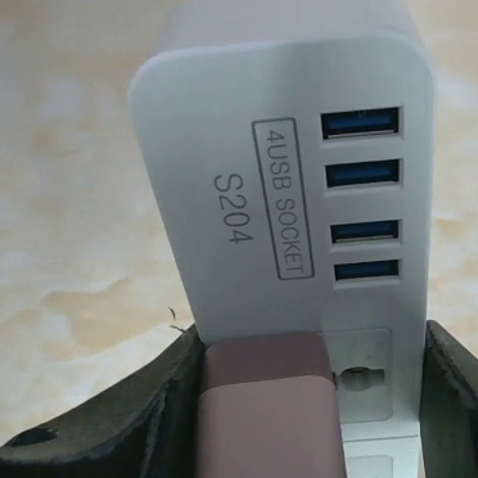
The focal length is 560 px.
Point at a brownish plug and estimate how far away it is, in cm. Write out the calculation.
Position in the image: (266, 465)
Endpoints: (197, 449), (342, 449)
Apparent span = 342 - 197 = 145 px
Actual span ~ 2.5 cm
Depth = focal length * actual span / apparent span = 560 * 2.5 / 145 = 9.7 cm
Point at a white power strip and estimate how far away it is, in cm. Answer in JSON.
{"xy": [282, 117], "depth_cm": 8.6}
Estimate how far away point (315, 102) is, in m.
0.085
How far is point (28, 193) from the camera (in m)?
0.185
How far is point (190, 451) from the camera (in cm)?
10.4
